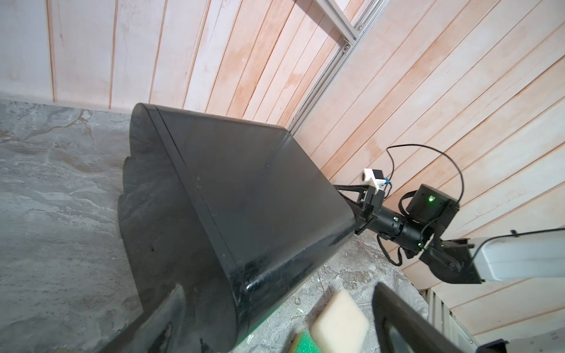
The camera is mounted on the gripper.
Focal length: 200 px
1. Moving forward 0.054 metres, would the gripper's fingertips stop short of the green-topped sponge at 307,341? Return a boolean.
true
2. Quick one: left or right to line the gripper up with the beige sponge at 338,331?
right
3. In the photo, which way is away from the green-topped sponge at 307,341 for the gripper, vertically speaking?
up
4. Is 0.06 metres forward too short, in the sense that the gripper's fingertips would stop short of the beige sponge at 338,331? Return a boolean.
true
